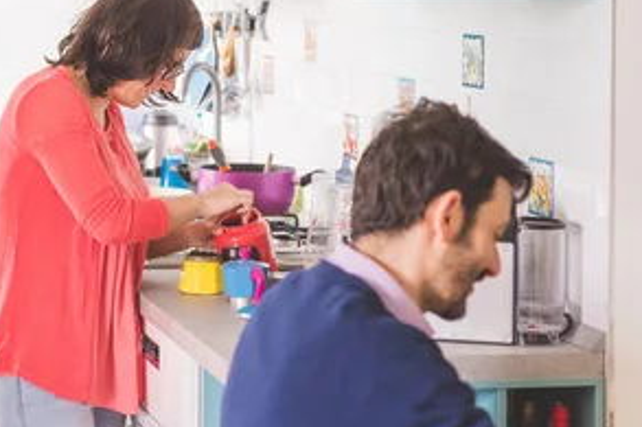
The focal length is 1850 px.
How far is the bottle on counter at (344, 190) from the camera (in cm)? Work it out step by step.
Edges: (345, 150), (338, 242)
Real size ≈ 18.3 cm
Size in the image = √((345 − 338)² + (242 − 150)²) = 92 px
Depth = focal length × real size ÷ size in the image = 1850 × 18.3 ÷ 92 = 368.0 cm
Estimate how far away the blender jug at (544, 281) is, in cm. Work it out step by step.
Edges: (548, 218), (547, 342)
Real size ≈ 19.6 cm
Size in the image = √((548 − 547)² + (342 − 218)²) = 124 px
Depth = focal length × real size ÷ size in the image = 1850 × 19.6 ÷ 124 = 292.4 cm
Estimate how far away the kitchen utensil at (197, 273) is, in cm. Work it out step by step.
Edges: (178, 280), (221, 279)
Real size ≈ 7.9 cm
Size in the image = √((221 − 178)² + (280 − 279)²) = 43 px
Depth = focal length × real size ÷ size in the image = 1850 × 7.9 ÷ 43 = 339.9 cm
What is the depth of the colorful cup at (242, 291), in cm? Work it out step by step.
Edges: (245, 258), (245, 317)
Real size ≈ 10.5 cm
Size in the image = 317 − 258 = 59 px
Depth = focal length × real size ÷ size in the image = 1850 × 10.5 ÷ 59 = 329.2 cm
